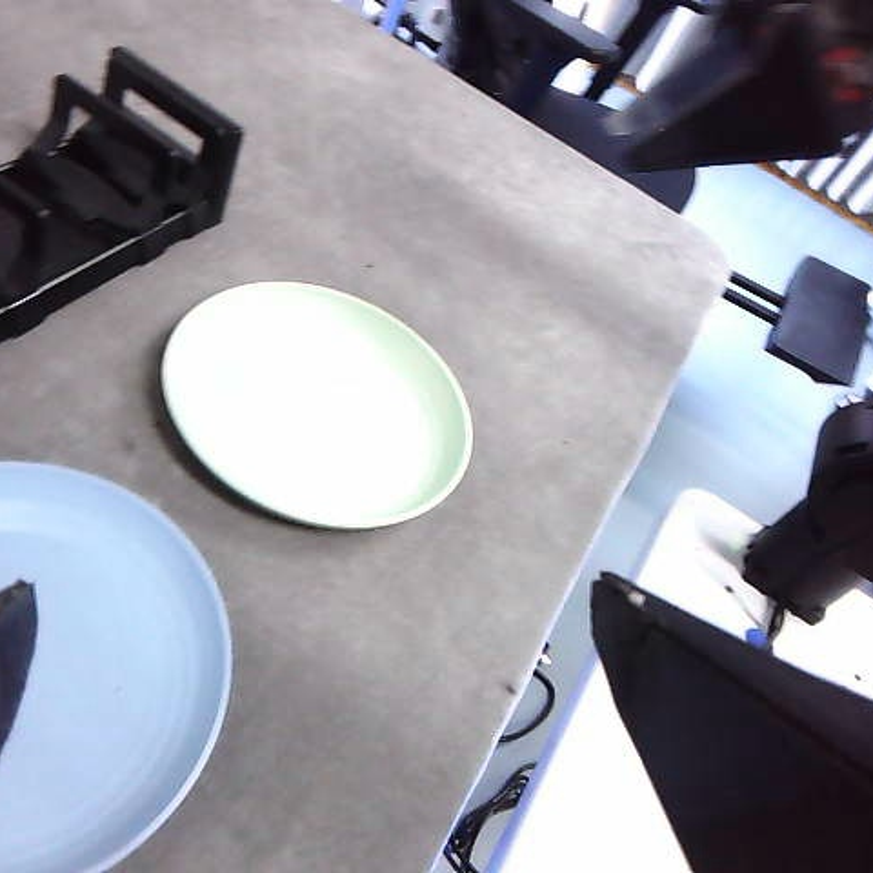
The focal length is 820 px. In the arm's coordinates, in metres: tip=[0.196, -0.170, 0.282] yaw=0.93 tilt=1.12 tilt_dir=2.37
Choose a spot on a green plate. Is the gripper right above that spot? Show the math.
Green plate: at (317, 404)
Spot straight below the gripper: below the picture
Gap right in the picture ≈ 0.069 m
Gap up in the picture ≈ 0.320 m
Picture right, in the arm's axes = (cos(yaw), sin(yaw)) = (cos(0.93), sin(0.93)) = (0.598, 0.802)
Picture up, in the arm's axes = (-sin(yaw), cos(yaw)) = (-0.802, 0.598)
Move = gap right * picture right + gap up * picture up = 0.069 * (0.598, 0.802) + 0.320 * (-0.802, 0.598) = (-0.215, 0.247) m
Target = tip + move = (0.196, -0.170) + (-0.215, 0.247) = (-0.019, 0.077) m
Length of the move = sqrt((-0.215)^2 + 0.247^2) = 0.327 m
Lined up (within 0.02 m)? 0.327 >= 0.02, so no
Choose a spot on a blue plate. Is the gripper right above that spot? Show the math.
Blue plate: at (111, 655)
Spot straight below the gripper: below the picture
Gap right in the picture ≈ -0.032 m
Gap up in the picture ≈ 0.130 m
Picture right, in the arm's axes = (cos(yaw), sin(yaw)) = (cos(0.93), sin(0.93)) = (0.598, 0.802)
Picture up, in the arm's axes = (-sin(yaw), cos(yaw)) = (-0.802, 0.598)
Move = gap right * picture right + gap up * picture up = -0.032 * (0.598, 0.802) + 0.130 * (-0.802, 0.598) = (-0.123, 0.052) m
Target = tip + move = (0.196, -0.170) + (-0.123, 0.052) = (0.073, -0.118) m
Length of the move = sqrt((-0.123)^2 + 0.052^2) = 0.134 m
Lined up (within 0.02 m)? 0.134 >= 0.02, so no
